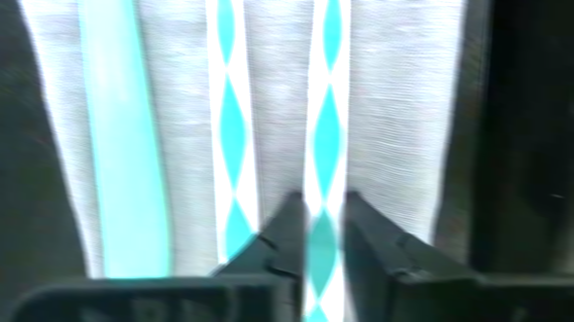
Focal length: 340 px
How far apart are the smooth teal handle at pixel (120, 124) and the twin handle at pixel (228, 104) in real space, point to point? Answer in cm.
2.9
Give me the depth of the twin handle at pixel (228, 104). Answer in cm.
8.6
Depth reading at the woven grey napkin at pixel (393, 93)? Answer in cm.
8.2
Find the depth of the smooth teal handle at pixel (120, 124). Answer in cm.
8.9
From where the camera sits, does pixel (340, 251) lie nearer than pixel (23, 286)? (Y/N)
Y.
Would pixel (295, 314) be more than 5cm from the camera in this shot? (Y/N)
Y.
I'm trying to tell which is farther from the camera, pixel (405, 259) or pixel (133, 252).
pixel (133, 252)
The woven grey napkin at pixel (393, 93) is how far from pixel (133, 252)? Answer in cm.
8.5
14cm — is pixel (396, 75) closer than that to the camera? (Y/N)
Y.
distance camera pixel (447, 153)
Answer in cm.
9.0
